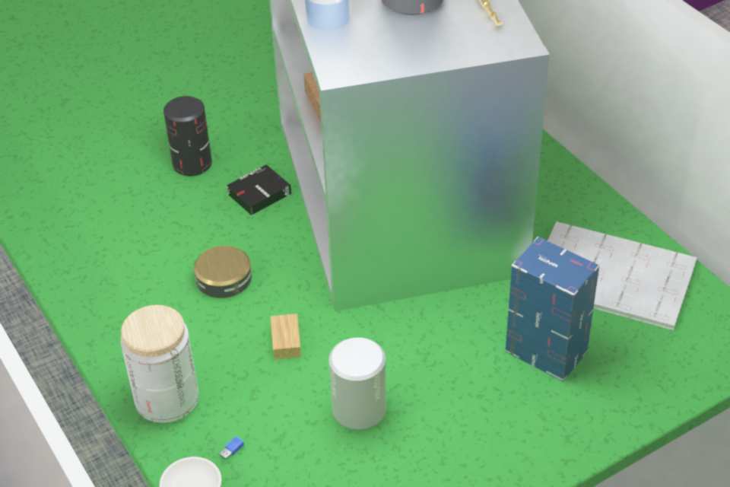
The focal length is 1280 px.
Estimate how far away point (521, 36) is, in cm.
168.3
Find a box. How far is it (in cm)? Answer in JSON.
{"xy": [550, 307], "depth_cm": 170.5}
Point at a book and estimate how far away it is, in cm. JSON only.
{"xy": [631, 275], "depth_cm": 191.5}
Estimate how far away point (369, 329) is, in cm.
186.1
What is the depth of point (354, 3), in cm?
174.8
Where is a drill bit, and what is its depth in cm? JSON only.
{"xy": [490, 11], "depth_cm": 171.2}
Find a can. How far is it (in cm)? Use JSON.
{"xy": [358, 383], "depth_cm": 165.9}
